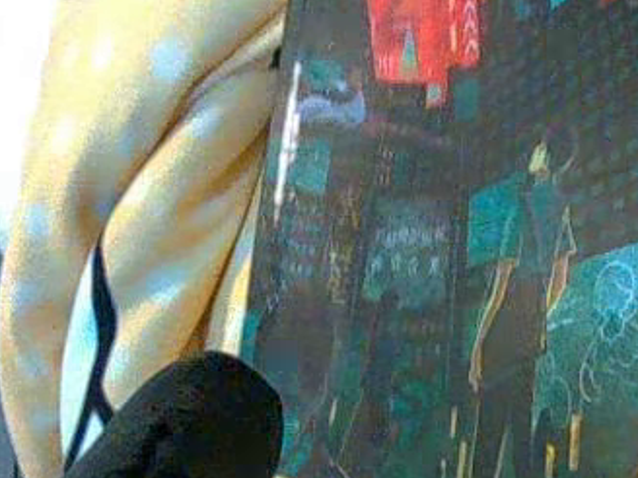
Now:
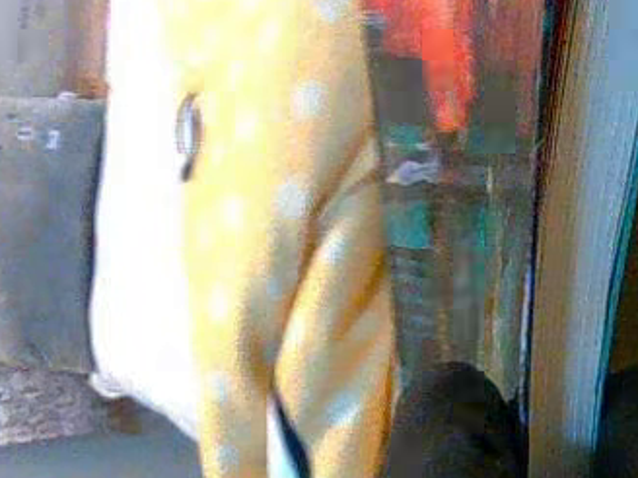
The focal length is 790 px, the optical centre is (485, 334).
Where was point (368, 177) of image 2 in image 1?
[257, 63]
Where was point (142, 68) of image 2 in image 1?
out of view
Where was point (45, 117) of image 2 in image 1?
out of view
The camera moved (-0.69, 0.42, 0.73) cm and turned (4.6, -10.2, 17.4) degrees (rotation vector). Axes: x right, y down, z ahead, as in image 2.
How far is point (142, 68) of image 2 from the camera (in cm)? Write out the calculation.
Same point in image 1: out of view, so can't triangulate
Depth ≈ 83.4 cm
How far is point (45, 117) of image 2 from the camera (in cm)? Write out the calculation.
Same point in image 1: out of view, so can't triangulate
Depth ≈ 98.7 cm
